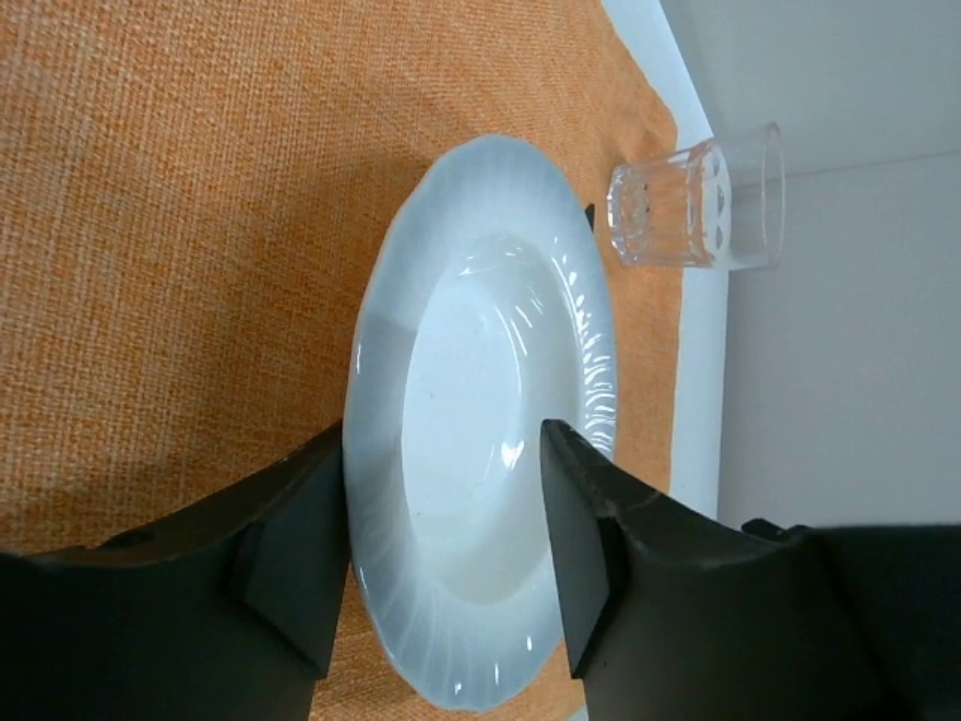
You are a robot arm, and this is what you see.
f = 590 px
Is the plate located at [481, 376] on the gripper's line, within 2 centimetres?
No.
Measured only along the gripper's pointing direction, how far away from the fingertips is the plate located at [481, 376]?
~5.7 centimetres.
